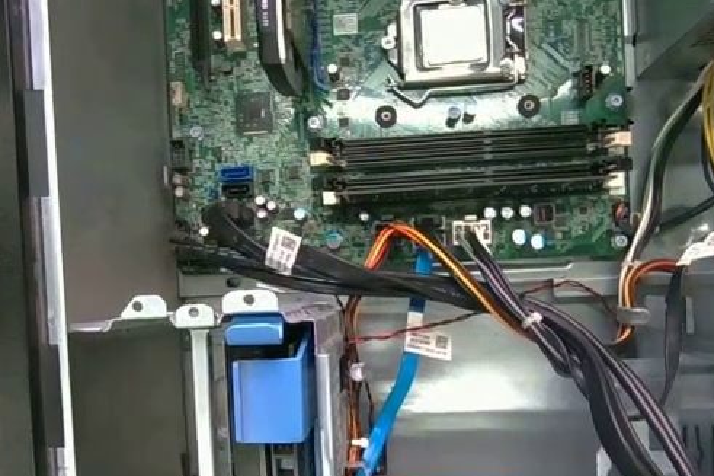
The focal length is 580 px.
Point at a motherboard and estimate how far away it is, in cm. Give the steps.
Location: (358, 89)
Endpoints: (170, 106), (627, 106)
Apparent size = 627 - 170 = 457 px
True size ≈ 24.7 cm
Distance from the camera = focal length · true size / apparent size = 580 · 24.7 / 457 = 31.3 cm
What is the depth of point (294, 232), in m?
0.319
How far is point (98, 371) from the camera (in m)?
0.238
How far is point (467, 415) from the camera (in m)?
0.333
